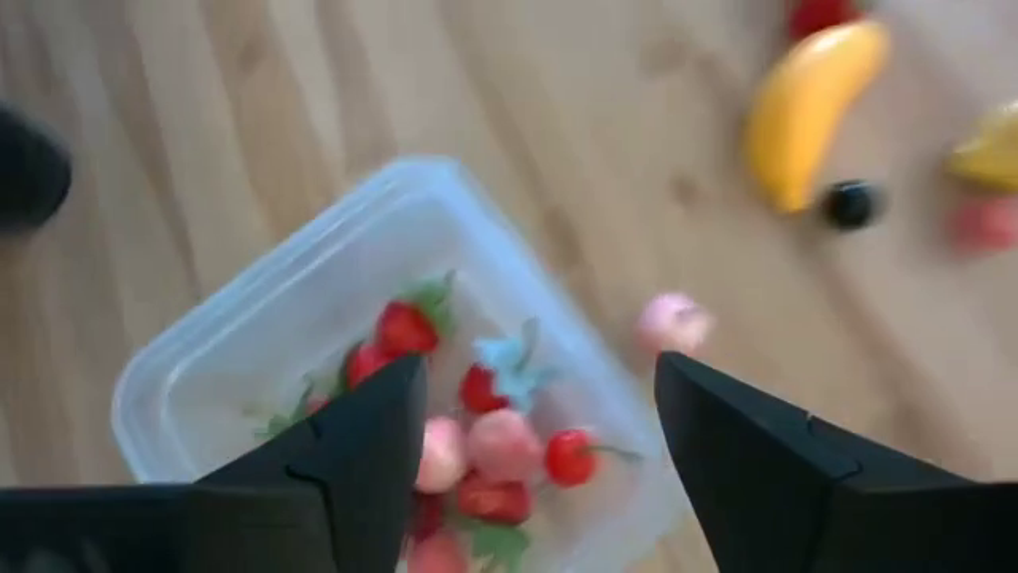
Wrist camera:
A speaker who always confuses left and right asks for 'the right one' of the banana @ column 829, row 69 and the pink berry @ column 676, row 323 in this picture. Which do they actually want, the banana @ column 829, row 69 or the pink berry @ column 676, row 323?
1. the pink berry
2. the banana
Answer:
1
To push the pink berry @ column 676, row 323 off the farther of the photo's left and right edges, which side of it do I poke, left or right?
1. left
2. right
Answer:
2
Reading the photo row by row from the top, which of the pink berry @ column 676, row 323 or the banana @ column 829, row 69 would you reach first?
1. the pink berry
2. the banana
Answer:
2
